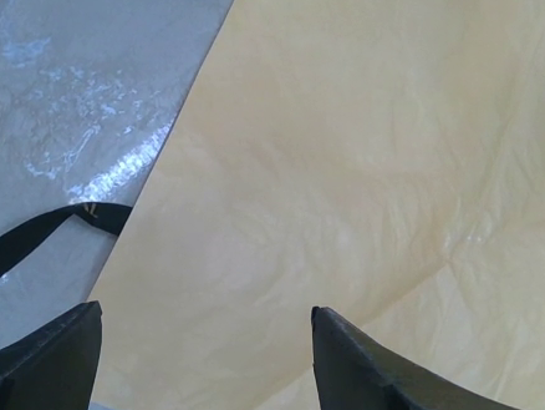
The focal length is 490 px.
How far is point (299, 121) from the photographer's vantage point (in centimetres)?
38.2

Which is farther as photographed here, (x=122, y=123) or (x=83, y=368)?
(x=122, y=123)

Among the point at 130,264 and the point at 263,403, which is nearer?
the point at 130,264

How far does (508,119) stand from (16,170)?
42.1cm

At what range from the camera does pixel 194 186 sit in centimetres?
34.1

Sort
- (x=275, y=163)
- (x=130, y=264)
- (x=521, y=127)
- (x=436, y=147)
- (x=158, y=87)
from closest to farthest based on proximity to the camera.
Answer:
(x=130, y=264), (x=158, y=87), (x=275, y=163), (x=436, y=147), (x=521, y=127)

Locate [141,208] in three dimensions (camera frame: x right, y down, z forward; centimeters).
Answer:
(-8.9, 0.3, 32.3)

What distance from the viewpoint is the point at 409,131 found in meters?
0.424

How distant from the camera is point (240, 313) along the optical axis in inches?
13.56

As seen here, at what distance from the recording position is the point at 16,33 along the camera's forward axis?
12.14 inches

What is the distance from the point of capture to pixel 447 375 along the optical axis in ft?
1.355

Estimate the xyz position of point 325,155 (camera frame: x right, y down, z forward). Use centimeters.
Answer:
(4.1, -3.8, 38.8)

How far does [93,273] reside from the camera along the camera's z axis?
1.014 feet

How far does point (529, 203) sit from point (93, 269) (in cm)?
39.3

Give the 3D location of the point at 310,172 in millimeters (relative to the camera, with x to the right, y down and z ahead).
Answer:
(29, -25, 380)

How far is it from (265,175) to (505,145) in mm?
243

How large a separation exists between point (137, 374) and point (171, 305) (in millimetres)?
50

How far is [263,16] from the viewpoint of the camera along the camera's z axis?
380mm

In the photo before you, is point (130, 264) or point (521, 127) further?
point (521, 127)

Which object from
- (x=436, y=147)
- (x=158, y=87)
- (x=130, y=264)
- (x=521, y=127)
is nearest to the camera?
(x=130, y=264)

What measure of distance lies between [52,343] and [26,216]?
0.224 metres

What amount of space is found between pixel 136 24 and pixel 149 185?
4.51 inches

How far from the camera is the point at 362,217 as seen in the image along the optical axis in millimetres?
395
